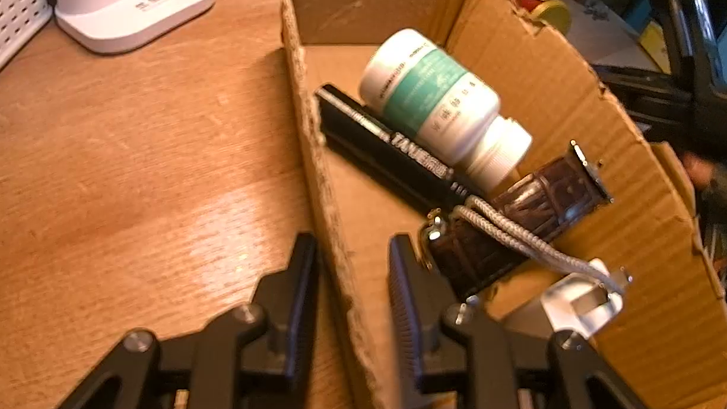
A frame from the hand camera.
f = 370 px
### Quick one: the white pill bottle @ (412, 83) or the brown watch strap @ (560, 193), which is farther out from the camera? Reply in plain English.
Farther: the white pill bottle

### Looking at this picture, how long is the white pill bottle @ (412, 83)? Reply in plain English.
That's around 3.0 in.

### The brown watch strap @ (560, 193) is how far from the white pill bottle @ (412, 83)? Reply in plain English.
~2.9 in

